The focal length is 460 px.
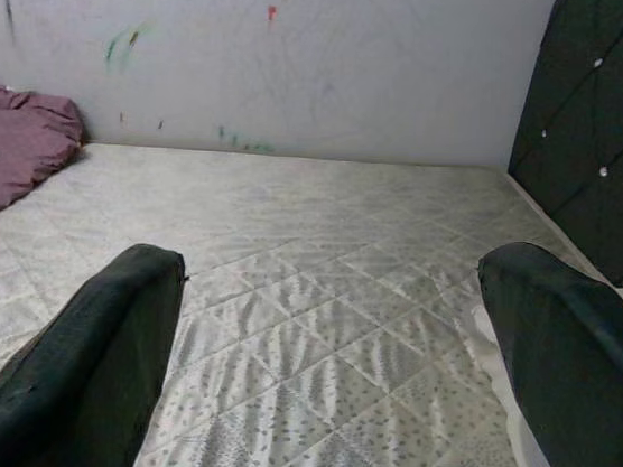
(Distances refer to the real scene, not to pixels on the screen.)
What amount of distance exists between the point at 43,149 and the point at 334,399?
0.977 metres

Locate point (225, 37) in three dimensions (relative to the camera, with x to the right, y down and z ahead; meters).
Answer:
(-0.223, -0.510, 1.174)

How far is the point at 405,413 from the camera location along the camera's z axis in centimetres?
54.8

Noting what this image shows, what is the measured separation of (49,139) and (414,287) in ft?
3.192

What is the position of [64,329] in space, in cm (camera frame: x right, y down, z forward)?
(-3.5, 1.4, 6.3)

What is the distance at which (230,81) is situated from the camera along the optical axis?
4.014 ft

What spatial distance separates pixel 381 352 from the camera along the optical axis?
0.635 metres

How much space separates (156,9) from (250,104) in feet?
1.094

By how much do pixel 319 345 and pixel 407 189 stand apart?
1.936ft

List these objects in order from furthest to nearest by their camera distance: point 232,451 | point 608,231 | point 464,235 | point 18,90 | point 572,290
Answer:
point 18,90, point 464,235, point 608,231, point 232,451, point 572,290

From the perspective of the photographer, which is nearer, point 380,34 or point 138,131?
point 380,34

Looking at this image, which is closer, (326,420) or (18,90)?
(326,420)

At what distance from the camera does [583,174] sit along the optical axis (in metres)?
0.907

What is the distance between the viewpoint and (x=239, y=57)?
1195 mm

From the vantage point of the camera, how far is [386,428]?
0.529 m

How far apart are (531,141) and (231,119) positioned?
2.570 ft

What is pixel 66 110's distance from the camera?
1.227m

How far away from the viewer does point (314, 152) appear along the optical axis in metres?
1.295

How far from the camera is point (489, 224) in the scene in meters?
0.980

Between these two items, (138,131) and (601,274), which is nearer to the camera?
(601,274)

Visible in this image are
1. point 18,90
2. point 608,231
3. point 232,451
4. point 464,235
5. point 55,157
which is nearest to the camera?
point 232,451

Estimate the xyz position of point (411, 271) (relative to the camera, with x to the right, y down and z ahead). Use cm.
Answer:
(17.8, 6.8, 81.3)

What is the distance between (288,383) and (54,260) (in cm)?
49.2
